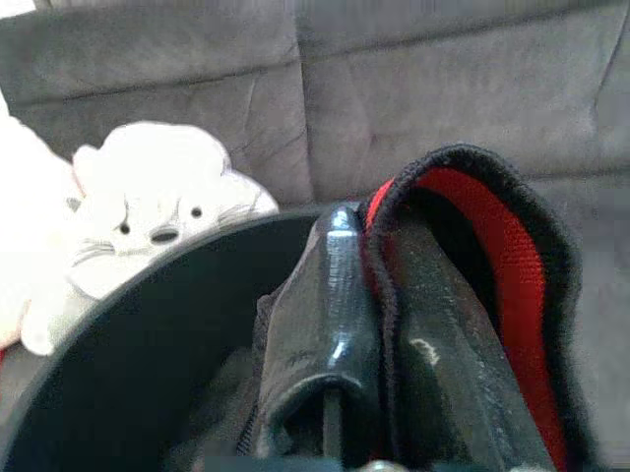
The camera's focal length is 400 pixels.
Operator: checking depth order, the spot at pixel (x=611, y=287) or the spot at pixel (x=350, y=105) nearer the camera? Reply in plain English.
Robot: Checking the spot at pixel (x=611, y=287) against the spot at pixel (x=350, y=105), the one with less depth is the spot at pixel (x=611, y=287).
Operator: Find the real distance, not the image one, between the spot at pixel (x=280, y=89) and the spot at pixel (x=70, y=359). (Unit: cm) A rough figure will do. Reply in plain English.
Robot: The distance of the spot at pixel (x=280, y=89) from the spot at pixel (x=70, y=359) is about 72cm.
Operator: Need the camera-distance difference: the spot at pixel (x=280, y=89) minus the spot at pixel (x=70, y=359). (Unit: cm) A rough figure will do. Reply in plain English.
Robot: The camera's distance to the spot at pixel (x=280, y=89) is greater than its distance to the spot at pixel (x=70, y=359) by 61cm.
